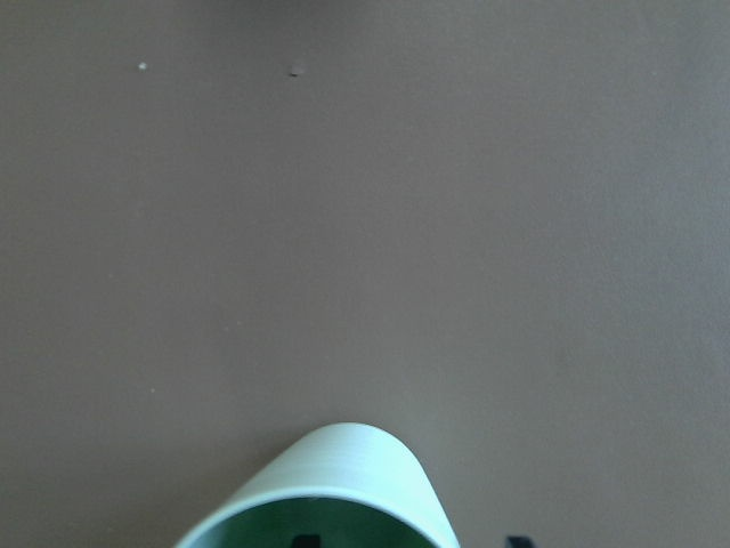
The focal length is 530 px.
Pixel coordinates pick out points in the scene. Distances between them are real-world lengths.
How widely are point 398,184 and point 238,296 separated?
7.2 centimetres

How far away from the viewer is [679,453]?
186mm

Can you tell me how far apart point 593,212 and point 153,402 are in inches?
6.96

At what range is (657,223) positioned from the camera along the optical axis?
0.612ft

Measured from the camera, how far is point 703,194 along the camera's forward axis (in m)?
0.185

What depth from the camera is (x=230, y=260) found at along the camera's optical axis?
19.7cm

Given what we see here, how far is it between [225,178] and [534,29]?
0.125 metres

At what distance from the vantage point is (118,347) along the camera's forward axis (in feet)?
0.658

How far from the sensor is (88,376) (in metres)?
0.201

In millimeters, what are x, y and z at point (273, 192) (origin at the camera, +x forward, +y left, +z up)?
(196, 35, 30)

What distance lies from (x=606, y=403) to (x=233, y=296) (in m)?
0.141

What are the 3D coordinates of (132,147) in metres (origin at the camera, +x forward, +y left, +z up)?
(0.200, 0.089, 0.047)

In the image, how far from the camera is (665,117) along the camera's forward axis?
0.186 m

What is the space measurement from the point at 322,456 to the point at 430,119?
0.121 meters

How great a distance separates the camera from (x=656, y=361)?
0.187m

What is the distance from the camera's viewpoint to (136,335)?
0.200m

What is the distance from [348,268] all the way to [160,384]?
3.30 inches

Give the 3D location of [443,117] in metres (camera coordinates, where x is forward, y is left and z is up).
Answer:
(0.192, -0.028, 0.056)
